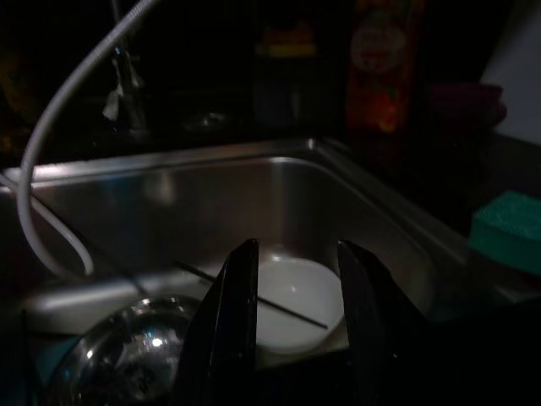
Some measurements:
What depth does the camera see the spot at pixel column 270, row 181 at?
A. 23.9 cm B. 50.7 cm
B
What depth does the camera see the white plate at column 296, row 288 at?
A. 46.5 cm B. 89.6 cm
A
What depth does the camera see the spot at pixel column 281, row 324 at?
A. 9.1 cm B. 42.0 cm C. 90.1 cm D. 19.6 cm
B
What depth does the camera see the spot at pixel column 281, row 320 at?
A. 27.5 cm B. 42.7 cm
B
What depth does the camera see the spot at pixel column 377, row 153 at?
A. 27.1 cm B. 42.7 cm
B
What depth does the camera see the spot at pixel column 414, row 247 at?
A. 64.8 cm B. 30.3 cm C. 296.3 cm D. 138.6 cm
B
